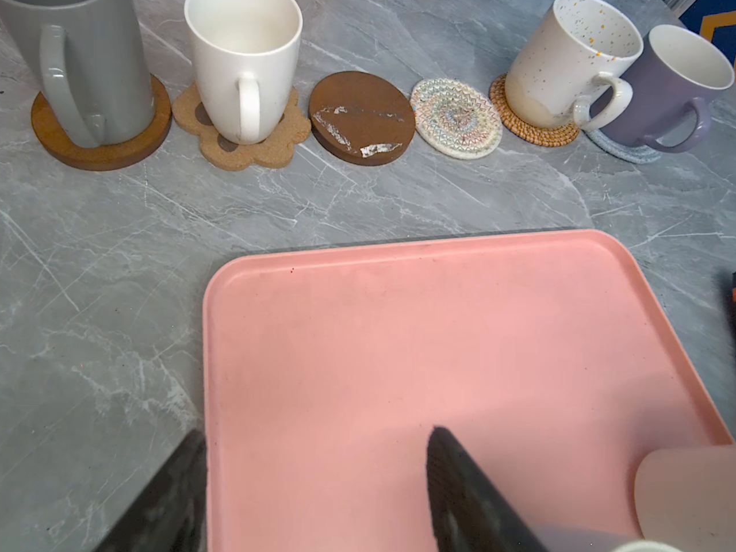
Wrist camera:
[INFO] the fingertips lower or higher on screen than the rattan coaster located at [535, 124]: lower
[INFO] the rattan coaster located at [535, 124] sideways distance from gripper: 0.240 meters right
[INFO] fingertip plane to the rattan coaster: 0.360 meters
